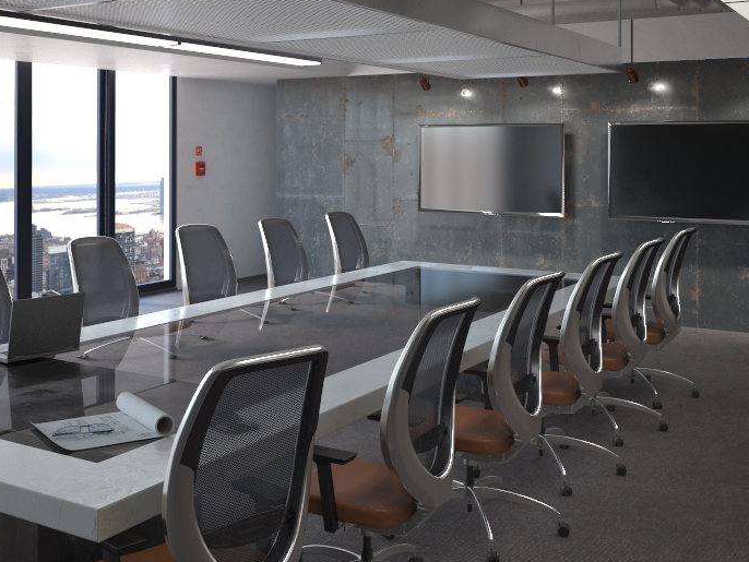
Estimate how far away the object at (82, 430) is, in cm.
314.0
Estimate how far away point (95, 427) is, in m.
3.19
